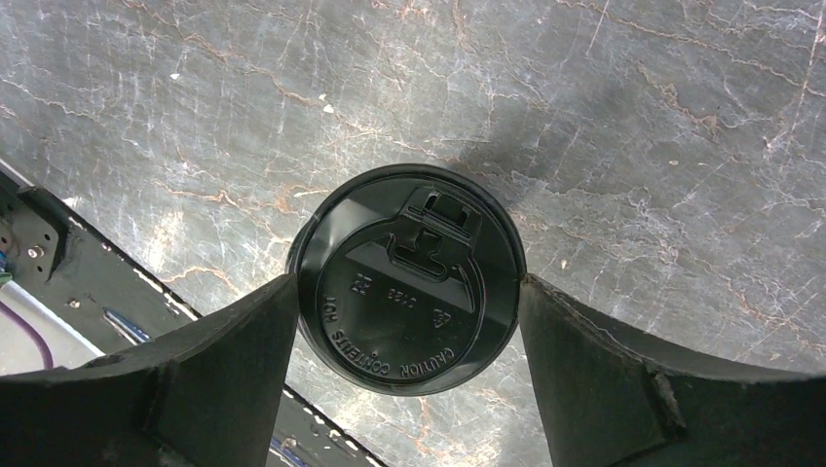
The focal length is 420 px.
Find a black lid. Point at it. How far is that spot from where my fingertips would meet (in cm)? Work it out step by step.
Where the fingertips would meet: at (406, 282), depth: about 15.0 cm
Black lid: at (405, 260), depth: about 14.8 cm
Forward = object depth - fingertip depth = 14.8 - 15.0 = -0.2 cm
Right of the fingertips: about 0.0 cm
Down from the fingertips: about -0.8 cm
Total distance = sqrt(forward^2 + right^2 + down^2) = sqrt((-0.2)^2 + 0.0^2 + (-0.8)^2) = 0.8 cm
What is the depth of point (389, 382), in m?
0.156
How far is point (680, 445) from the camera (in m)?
0.061
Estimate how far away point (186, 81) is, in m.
0.269
